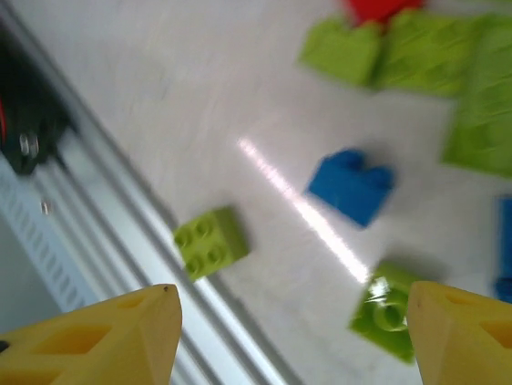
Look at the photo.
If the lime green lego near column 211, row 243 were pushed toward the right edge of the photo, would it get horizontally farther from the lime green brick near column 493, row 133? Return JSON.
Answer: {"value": "no"}
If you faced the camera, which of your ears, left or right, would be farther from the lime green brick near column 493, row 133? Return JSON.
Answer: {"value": "right"}
